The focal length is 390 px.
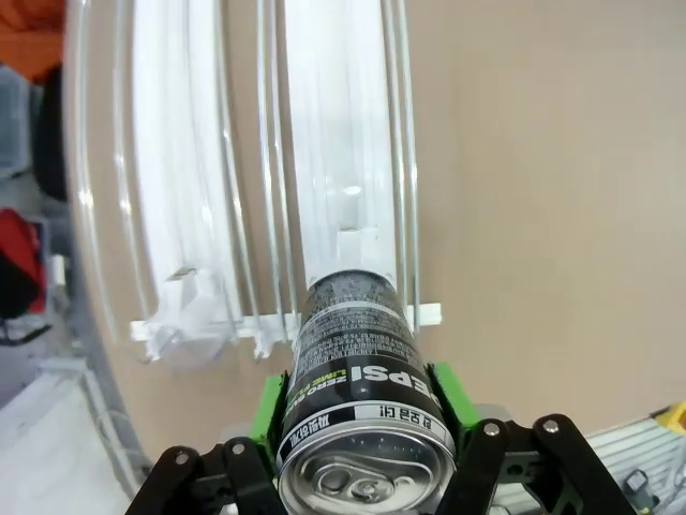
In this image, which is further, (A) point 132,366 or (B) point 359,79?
(A) point 132,366

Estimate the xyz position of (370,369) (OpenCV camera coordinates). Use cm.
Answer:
(0.6, 2.8, 11.4)

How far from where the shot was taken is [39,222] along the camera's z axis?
3.258ft

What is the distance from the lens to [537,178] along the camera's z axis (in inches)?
10.35

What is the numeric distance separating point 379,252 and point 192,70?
0.615ft

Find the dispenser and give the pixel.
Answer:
[333,162]

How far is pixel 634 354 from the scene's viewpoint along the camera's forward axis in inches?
12.28

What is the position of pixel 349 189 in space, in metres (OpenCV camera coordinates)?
(0.000, -0.060, 0.258)

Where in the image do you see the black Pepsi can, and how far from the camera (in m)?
(358, 376), 0.111 m

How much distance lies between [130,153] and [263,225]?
118 millimetres

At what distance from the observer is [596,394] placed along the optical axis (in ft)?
1.057

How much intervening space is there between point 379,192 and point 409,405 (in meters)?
0.183

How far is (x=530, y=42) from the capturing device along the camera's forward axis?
0.231 meters

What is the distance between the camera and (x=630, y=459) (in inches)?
20.95

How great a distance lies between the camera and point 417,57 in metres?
0.236

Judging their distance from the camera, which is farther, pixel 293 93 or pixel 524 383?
pixel 524 383

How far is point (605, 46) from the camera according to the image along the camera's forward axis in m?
0.229

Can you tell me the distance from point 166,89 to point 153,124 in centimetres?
2.7

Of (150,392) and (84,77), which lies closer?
(84,77)
